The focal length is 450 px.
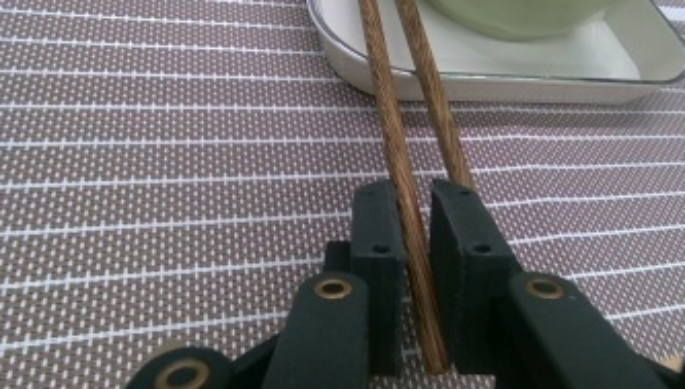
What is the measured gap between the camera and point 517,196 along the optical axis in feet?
0.452

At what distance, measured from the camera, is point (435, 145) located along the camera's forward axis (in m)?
0.143

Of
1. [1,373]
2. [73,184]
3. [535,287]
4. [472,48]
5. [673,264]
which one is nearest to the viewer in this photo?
[535,287]

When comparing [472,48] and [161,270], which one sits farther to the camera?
[472,48]

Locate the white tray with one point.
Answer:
[507, 71]

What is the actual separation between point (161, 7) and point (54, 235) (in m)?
0.086

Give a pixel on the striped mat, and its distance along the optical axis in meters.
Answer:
(118, 153), 0.121 meters

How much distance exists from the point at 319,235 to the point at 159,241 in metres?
0.039

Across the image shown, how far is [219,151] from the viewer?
0.127 meters

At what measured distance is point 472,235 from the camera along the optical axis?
0.259 feet

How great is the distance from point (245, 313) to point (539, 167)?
0.341 feet

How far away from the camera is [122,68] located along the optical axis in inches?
5.37

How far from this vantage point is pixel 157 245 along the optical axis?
0.110 meters

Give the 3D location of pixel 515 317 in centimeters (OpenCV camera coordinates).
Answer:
(2.6, 1.9, 6.6)

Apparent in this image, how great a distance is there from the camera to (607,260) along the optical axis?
13.1cm

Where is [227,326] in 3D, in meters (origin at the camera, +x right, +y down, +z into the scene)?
(-0.026, 0.030, 0.103)

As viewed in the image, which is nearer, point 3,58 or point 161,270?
point 161,270

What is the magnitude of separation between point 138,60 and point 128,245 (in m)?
0.062

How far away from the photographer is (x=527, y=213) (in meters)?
0.135
